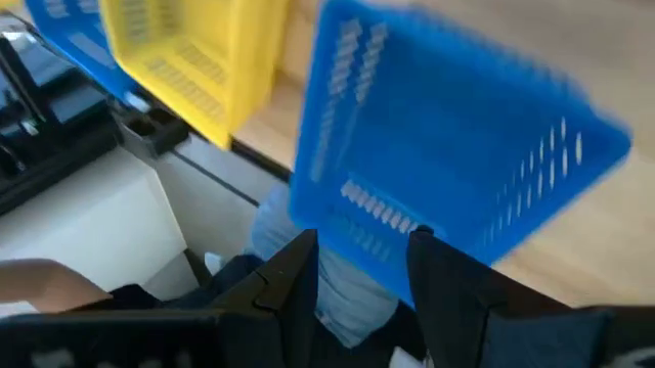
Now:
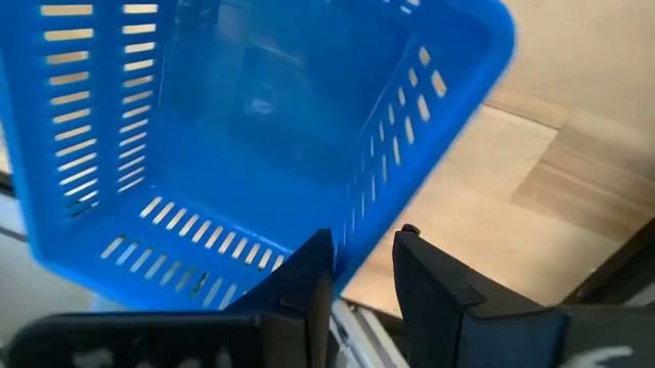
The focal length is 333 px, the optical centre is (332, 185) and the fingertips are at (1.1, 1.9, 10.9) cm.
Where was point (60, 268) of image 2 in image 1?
[303, 221]
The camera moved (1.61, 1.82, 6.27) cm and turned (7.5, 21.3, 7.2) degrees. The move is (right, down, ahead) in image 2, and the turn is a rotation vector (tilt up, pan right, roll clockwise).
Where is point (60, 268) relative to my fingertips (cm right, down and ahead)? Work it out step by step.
Match in image 1: (303, 221)
Lens distortion: small
Without the rotation = (303, 221) rotated by (-7.5, -21.3, -7.2) degrees = (174, 285)
Parallax in x = 174 − 60 = 114 px
Pixels from centre = 174 − 332 = -158 px
Depth = (focal length × move right − pixels from centre × move ahead) / parallax = (333 × 1.61 − (-158) × 6.27) / 114 = (536.13 − (-990.66)) / 114 = 1526.79 / 114 = 13.4 cm
Right of the camera ≈ -11.1 cm
Down from the camera ≈ 3.4 cm
Offset = (right, down, depth) − fingertips = (-11.1, 3.4, 13.4) − (1.1, 1.9, 10.9) = (-12.2, 1.5, 2.5) cm
Between the fingers? no
